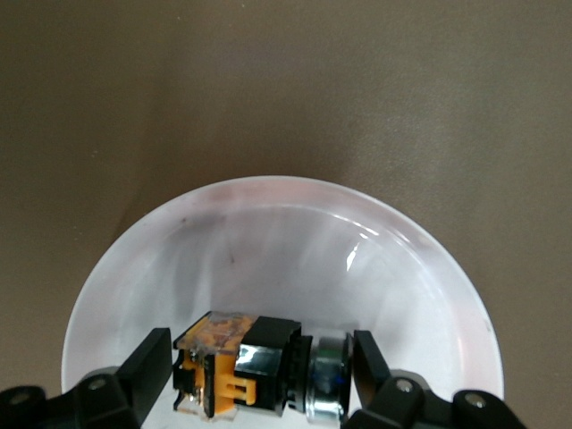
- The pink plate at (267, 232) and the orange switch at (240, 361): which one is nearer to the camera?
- The closer one is the orange switch.
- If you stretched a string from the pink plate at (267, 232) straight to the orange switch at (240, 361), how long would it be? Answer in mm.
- About 54 millimetres apart.
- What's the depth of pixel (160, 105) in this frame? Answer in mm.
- That's 153 millimetres.
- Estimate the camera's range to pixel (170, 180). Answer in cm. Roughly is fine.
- Maybe 16 centimetres.
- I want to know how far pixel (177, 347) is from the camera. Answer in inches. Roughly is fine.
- Looks like 5 inches.
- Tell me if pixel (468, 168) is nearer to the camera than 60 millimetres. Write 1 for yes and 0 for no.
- 0
